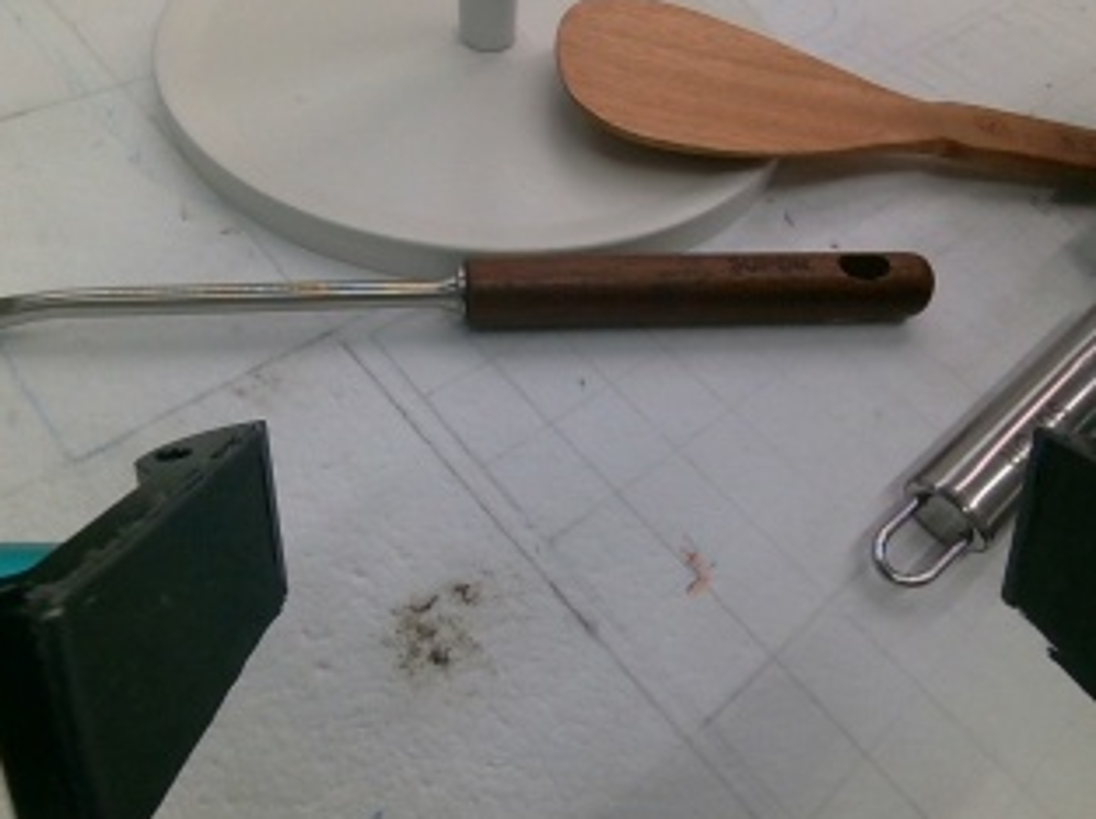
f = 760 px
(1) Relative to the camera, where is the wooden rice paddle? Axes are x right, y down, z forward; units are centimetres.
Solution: 3.6, -10.2, 23.3
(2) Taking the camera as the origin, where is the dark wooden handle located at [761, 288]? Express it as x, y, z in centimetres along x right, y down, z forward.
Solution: 5.0, -3.2, 19.6
